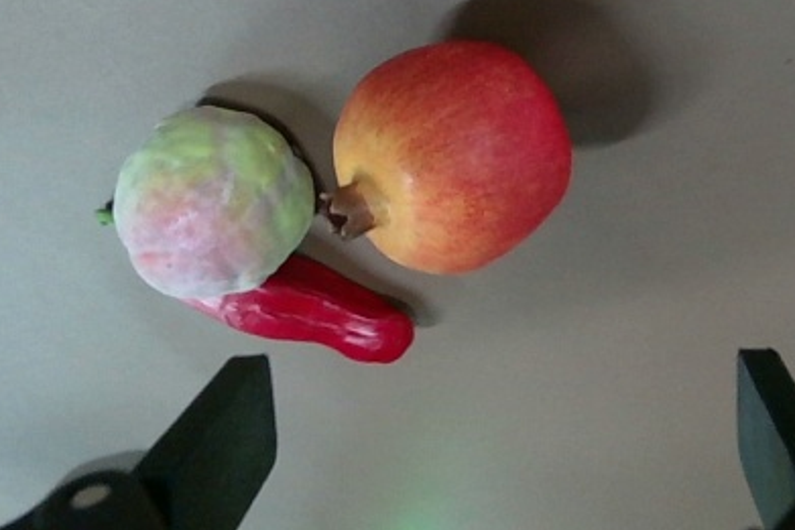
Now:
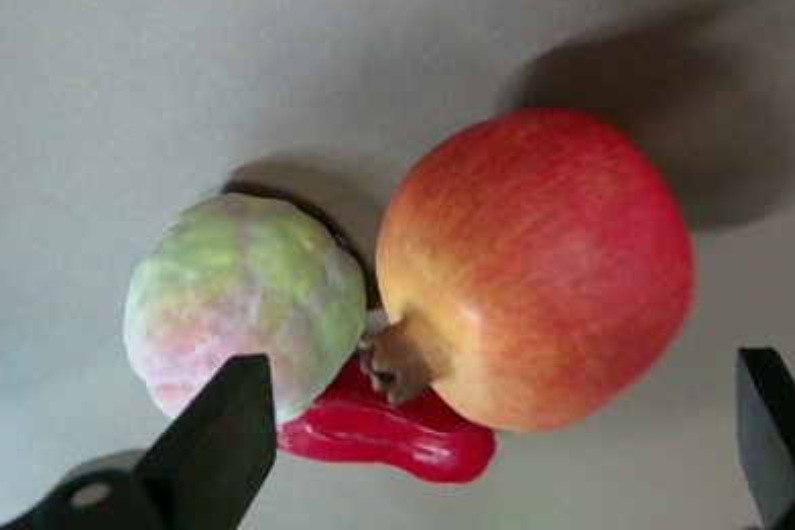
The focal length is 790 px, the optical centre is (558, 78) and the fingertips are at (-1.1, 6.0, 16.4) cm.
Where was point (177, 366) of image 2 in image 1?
[162, 235]
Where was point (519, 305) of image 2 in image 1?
[439, 167]
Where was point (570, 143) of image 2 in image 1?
[484, 60]
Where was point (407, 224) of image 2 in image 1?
[360, 112]
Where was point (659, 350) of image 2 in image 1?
[543, 214]
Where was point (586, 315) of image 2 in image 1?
[487, 179]
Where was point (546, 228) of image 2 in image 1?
[462, 115]
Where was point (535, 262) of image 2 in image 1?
[453, 138]
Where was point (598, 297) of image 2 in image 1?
[496, 167]
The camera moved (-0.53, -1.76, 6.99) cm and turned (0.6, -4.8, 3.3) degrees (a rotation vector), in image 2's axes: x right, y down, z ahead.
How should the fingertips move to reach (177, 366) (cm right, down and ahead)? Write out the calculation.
Match in image 1: (162, 235)
Lens distortion: small
Corrected for the turn = (162, 235) rotated by (-0.6, 4.8, -3.3) degrees = (250, 258)
Shift in y = 258 - 366 = -108 px
Pixels from centre = 258 - 78 = 180 px
Depth = (focal length * move down - pixels from centre * move ahead) / shift = (790 * (-1.76) - 180 * 6.99) / (-108) = (-1390.4 - 1258.2) / (-108) = -2648.6 / (-108) = 24.5 cm
Right of the camera ~ -11.9 cm
Down from the camera ~ 9.1 cm
From the fingertips = (right, down, depth) - fingertips = (-11.9, 9.1, 24.5) - (-1.1, 6.0, 16.4) = (-10.8, 3.1, 8.1) cm
Between the fingers? no
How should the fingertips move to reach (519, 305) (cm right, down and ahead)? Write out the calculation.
Match in image 1: (439, 167)
Lens distortion: small
Corrected for the turn = (439, 167) rotated by (-0.6, 4.8, -3.3) degrees = (511, 179)
Shift in y = 179 - 305 = -126 px
Pixels from centre = 179 - 78 = 101 px
Depth = (focal length * move down - pixels from centre * move ahead) / shift = (790 * (-1.76) - 101 * 6.99) / (-126) = (-1390.4 - 705.99) / (-126) = -2096.39 / (-126) = 16.6 cm
Right of the camera = (x - centre x) * depth / focal length = (519 - 558) * 16.6 / 790 = -0.8 cm
Down from the camera = (y - centre y) * depth / focal length = (305 - 78) * 16.6 / 790 = 4.8 cm
From the fingertips = (right, down, depth) - fingertips = (-0.8, 4.8, 16.6) - (-1.1, 6.0, 16.4) = (0.3, -1.2, 0.2) cm
Between the fingers? maybe
